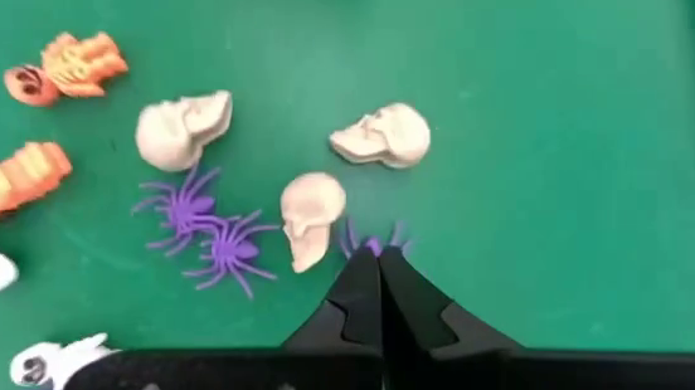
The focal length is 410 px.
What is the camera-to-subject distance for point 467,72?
16.9cm

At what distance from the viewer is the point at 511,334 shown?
167 mm

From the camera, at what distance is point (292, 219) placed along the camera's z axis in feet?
0.479

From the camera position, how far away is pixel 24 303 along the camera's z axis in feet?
0.459

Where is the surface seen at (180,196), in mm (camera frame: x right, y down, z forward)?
(-59, 1, 145)

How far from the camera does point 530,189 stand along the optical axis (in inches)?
6.78

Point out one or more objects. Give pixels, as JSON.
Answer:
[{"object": "purple spider", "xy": [373, 240]}]

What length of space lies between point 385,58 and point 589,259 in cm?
11.9

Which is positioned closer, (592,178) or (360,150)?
(360,150)

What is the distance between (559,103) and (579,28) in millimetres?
34

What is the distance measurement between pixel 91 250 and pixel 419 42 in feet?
0.483

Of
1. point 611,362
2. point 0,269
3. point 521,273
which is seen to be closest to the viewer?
point 611,362

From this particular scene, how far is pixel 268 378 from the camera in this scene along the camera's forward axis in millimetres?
36

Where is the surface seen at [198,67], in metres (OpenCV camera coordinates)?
(-0.055, -0.047, 0.149)

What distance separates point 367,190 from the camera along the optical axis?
6.31 inches

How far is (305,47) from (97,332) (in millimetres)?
128

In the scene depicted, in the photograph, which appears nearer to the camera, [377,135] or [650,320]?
[377,135]

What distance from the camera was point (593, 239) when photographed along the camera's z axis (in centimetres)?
17.5
